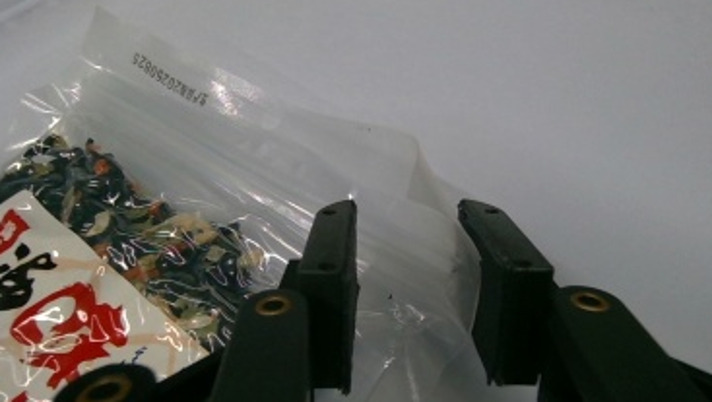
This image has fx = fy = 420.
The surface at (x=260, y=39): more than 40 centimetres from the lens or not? Nope
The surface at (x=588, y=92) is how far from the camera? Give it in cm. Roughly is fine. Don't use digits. Fifteen centimetres
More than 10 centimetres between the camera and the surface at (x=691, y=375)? Nope
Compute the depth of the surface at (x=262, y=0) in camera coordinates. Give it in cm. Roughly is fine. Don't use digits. Twenty-two centimetres
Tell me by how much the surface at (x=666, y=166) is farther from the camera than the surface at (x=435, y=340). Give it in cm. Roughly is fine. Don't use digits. Four centimetres
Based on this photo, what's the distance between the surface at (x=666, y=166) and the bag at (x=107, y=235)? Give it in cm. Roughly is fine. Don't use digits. Seventeen centimetres
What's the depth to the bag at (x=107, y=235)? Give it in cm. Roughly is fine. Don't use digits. Twelve centimetres
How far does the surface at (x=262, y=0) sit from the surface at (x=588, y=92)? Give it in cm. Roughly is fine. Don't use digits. Sixteen centimetres
